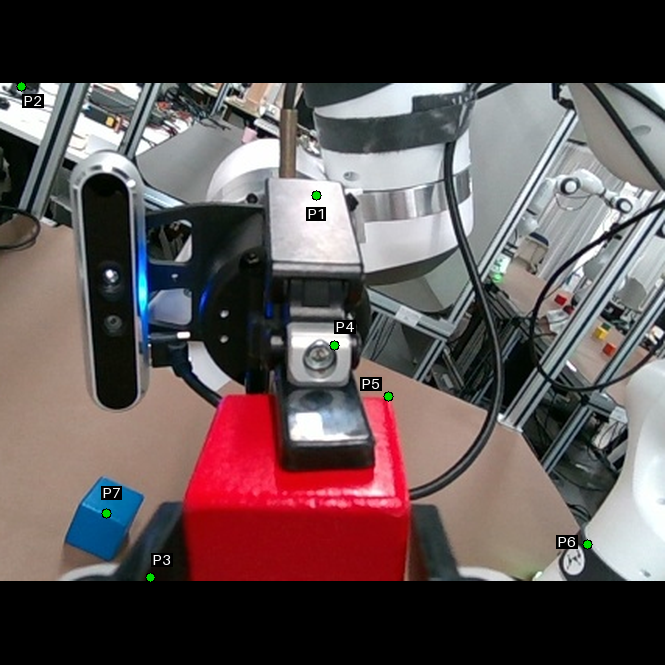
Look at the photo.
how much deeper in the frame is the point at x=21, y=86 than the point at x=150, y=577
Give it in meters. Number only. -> 1.953
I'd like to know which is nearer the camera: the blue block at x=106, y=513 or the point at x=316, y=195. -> point at x=316, y=195
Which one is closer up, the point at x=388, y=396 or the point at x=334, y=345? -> point at x=334, y=345
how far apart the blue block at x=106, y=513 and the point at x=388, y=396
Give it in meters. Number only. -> 0.783
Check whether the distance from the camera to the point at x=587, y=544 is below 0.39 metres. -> nope
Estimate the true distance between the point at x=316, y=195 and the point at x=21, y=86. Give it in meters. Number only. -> 2.336
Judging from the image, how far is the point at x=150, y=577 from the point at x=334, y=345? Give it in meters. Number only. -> 0.066
